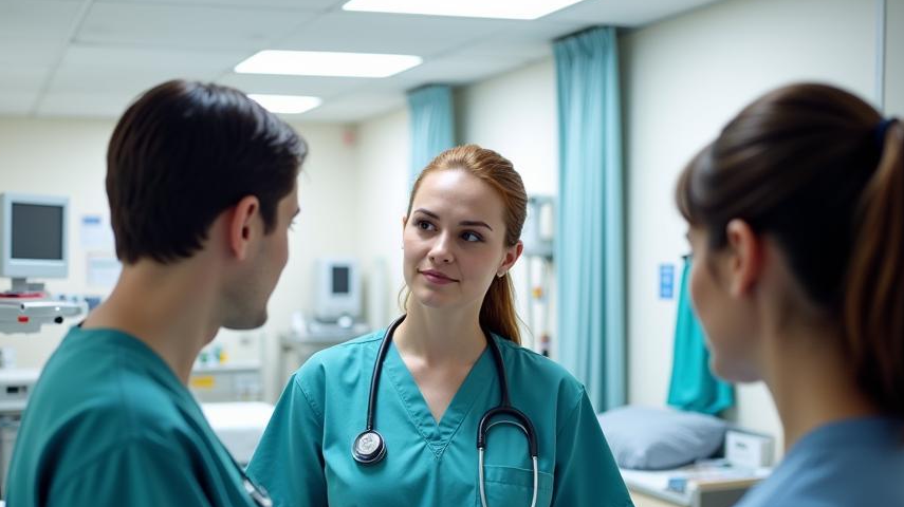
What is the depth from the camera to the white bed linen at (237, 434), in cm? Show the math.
Opposite edges: (202, 411), (272, 411)
Real size across the view ≈ 29.9 cm
Size in pixels = 272 - 202 = 70 px
Focal length ≈ 1100 px
Depth = focal length × real size / size in pixels = 1100 × 29.9 / 70 = 469.9 cm
